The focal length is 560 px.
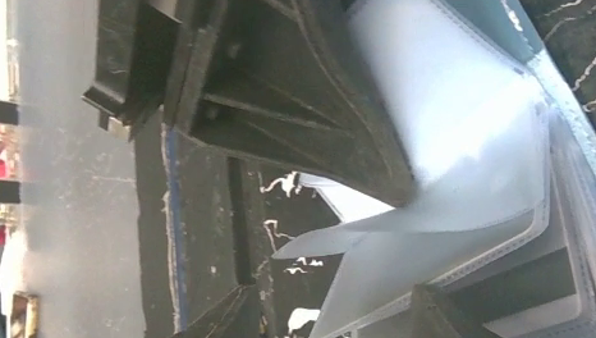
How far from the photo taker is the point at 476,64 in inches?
6.57

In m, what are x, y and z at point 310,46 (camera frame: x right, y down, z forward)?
(0.003, -0.030, 0.142)

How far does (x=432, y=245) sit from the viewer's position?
0.18 meters

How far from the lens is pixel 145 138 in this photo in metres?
0.41

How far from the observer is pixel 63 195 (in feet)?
1.87

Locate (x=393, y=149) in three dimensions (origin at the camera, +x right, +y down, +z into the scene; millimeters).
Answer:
(30, -6, 175)

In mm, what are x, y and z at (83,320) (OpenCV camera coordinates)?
(-188, 134, 492)

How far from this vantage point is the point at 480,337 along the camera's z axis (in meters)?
0.10

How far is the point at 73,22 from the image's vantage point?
58.3 centimetres

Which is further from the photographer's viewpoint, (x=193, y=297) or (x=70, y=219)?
(x=70, y=219)

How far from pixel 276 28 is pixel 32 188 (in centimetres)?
61.2

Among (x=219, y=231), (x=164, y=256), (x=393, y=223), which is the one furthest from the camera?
(x=164, y=256)

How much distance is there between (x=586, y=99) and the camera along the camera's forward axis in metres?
0.15

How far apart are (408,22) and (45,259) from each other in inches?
22.07

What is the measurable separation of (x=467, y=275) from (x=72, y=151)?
1.546 ft

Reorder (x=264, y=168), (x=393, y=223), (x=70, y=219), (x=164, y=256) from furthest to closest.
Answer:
(x=70, y=219)
(x=164, y=256)
(x=264, y=168)
(x=393, y=223)

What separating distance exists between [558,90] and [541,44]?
0.02m

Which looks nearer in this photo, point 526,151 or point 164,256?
point 526,151

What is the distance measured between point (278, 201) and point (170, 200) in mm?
118

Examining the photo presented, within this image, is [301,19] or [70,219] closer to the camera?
[301,19]

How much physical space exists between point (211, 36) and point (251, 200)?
157 millimetres

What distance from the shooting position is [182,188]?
0.36m

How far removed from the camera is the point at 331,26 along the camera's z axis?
0.470ft
